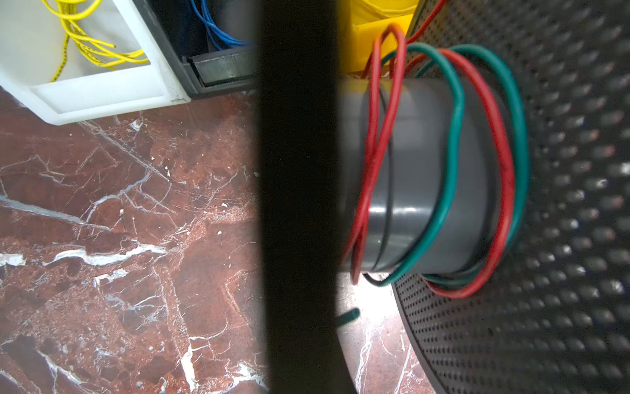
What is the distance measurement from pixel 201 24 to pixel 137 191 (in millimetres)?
155

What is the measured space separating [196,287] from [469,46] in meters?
0.259

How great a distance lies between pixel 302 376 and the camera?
0.211 ft

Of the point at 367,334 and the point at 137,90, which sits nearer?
the point at 137,90

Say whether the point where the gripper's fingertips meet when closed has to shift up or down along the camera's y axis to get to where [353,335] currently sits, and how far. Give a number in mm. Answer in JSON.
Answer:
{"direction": "down", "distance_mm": 76}

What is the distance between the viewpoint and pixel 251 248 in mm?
214

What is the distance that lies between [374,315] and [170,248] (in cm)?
20.8

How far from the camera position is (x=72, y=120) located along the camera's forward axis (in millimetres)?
184

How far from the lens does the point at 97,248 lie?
0.717 ft

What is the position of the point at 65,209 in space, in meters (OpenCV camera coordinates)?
(-0.245, 0.012, 0.217)

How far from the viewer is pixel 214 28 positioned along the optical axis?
18.5 centimetres

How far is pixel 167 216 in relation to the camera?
215 millimetres

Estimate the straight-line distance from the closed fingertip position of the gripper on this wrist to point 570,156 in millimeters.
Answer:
96

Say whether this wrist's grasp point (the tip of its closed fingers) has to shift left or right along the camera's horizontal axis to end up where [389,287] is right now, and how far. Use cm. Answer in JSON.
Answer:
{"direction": "right", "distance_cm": 7.3}

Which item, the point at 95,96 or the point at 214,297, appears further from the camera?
the point at 214,297

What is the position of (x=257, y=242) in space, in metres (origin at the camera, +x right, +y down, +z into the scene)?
(-0.054, 0.042, 0.213)

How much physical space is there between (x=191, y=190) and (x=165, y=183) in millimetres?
26

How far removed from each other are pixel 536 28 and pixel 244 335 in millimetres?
268

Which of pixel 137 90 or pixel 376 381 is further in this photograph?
pixel 376 381

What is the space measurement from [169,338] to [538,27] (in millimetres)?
316

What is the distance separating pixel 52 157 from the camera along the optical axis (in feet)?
0.705

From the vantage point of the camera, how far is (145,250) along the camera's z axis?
0.712 ft

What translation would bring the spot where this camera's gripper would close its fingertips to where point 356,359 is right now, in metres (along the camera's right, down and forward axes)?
(0.043, 0.098, 0.122)

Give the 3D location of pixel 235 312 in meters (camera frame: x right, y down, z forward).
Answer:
(-0.078, 0.107, 0.218)

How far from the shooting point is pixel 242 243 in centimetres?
21.4
